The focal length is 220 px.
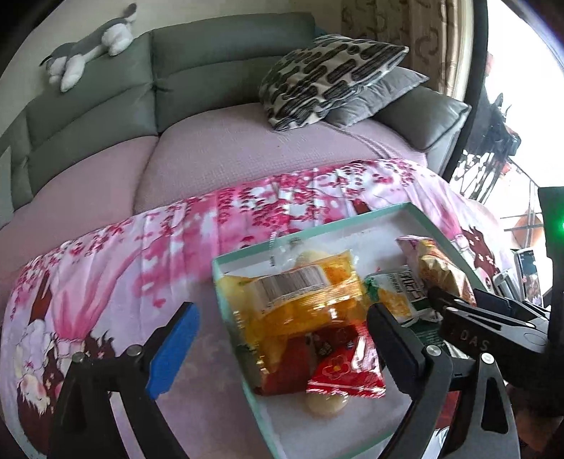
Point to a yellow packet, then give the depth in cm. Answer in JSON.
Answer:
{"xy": [294, 295], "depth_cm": 14.5}

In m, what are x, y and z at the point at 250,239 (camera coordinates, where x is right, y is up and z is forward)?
(-0.040, -0.013, 0.277)

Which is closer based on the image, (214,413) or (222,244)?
(214,413)

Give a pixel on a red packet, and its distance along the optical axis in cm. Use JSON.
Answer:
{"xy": [347, 374], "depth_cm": 12.5}

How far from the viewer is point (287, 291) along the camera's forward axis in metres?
0.149

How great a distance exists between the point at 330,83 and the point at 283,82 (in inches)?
4.90

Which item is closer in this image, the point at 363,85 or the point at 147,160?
the point at 363,85

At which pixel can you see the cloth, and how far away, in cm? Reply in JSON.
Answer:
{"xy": [122, 256], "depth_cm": 26.0}

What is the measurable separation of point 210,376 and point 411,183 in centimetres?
44.9

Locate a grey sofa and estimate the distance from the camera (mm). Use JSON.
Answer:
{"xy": [211, 69], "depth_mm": 682}

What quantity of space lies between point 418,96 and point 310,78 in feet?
1.202

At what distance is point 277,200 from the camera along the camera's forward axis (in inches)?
12.96

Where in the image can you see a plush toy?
(93, 48)

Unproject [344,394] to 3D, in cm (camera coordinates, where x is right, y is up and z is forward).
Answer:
(4.5, -11.6, 12.0)

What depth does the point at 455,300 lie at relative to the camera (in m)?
0.121

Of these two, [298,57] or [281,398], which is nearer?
[281,398]

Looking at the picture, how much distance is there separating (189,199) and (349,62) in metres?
0.476

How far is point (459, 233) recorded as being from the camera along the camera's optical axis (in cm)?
27.9

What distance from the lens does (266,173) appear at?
39.7 cm

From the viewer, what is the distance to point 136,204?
1.308 feet

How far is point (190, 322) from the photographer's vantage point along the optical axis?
0.097m

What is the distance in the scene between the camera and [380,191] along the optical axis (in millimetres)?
354
